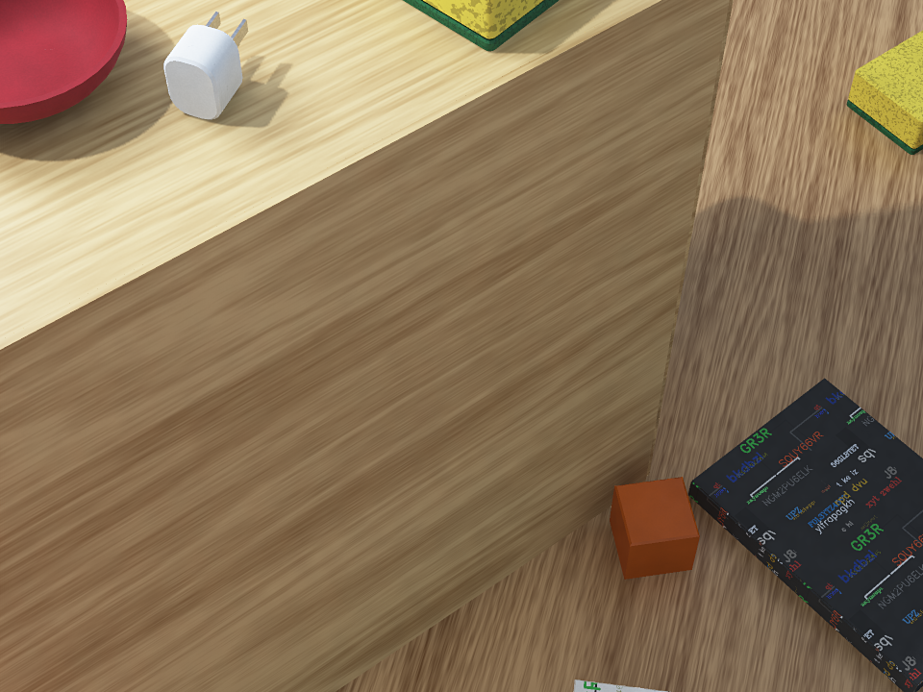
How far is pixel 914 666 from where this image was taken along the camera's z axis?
0.960 metres

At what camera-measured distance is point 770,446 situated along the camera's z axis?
1.057 m

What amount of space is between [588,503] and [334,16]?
436 mm

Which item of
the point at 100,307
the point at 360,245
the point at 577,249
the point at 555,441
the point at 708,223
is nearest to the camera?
the point at 100,307

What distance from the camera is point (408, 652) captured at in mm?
984

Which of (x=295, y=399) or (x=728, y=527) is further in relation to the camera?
(x=728, y=527)

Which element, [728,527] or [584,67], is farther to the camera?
[728,527]

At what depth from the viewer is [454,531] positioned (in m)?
0.922

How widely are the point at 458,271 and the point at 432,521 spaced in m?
0.208

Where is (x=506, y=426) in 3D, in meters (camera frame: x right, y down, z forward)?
(0.025, 0.045, 0.874)

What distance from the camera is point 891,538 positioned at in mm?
1014

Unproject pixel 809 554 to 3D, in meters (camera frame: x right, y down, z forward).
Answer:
(0.222, 0.133, 1.007)

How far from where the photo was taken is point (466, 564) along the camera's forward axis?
96.5cm

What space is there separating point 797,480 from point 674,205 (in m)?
0.290

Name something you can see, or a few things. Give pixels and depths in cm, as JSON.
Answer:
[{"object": "cube", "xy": [654, 528], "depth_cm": 98.7}]

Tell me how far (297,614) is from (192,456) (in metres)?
0.195

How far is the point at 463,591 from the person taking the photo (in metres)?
0.989

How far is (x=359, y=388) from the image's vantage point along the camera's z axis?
0.751 meters
